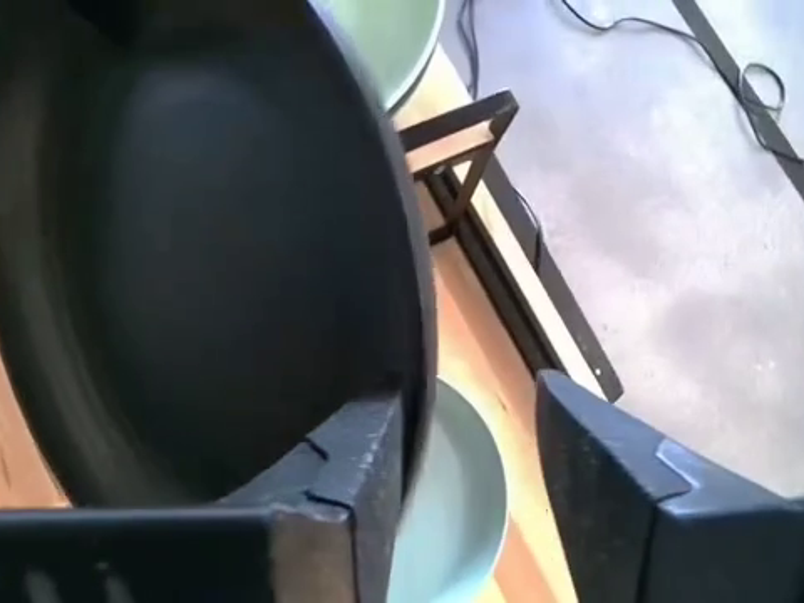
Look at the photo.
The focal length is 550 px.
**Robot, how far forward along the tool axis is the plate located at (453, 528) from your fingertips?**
0.208m forward.

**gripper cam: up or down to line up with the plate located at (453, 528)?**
Camera frame says down.

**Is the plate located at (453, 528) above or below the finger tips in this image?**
In the image, the plate located at (453, 528) is below the finger tips.

